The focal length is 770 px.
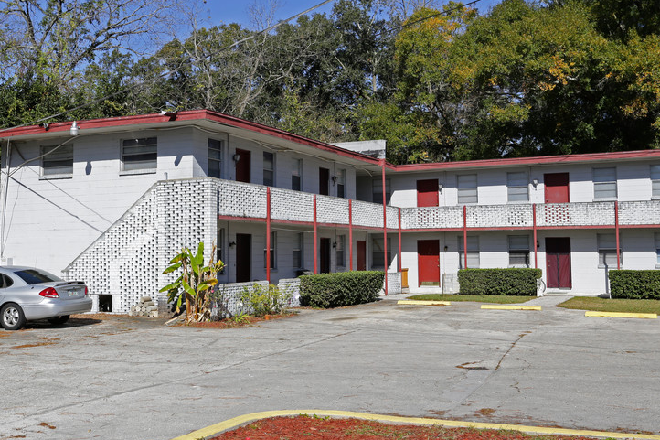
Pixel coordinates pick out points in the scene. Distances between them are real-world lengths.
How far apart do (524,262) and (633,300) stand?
24.7 ft

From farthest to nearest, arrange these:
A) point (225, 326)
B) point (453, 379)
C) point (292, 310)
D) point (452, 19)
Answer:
point (452, 19) → point (292, 310) → point (225, 326) → point (453, 379)

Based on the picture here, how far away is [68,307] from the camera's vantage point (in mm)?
18212

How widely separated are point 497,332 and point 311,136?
31315mm

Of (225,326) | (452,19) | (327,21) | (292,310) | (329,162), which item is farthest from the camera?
(327,21)

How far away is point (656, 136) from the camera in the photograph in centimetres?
4004

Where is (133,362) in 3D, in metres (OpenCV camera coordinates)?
(-3.26, 2.37, 12.75)

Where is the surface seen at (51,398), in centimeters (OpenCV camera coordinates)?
(-344, 220, 946)

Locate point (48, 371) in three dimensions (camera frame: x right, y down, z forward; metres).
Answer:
(-4.25, 2.29, 11.58)

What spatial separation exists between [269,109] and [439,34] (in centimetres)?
1285

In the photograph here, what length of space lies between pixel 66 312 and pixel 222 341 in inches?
180

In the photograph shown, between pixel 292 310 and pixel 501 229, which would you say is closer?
pixel 292 310

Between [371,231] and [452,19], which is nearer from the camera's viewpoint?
[371,231]

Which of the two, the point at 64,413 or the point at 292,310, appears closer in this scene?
the point at 64,413

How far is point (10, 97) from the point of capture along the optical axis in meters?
28.8

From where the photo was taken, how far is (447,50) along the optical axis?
143 ft

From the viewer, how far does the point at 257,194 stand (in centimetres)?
2427

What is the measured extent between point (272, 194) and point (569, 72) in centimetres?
1914

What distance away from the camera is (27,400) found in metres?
9.33

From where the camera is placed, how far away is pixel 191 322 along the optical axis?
65.5 feet

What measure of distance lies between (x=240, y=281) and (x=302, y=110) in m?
25.3

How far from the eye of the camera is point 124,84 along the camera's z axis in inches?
1662

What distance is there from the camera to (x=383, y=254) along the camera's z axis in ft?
126
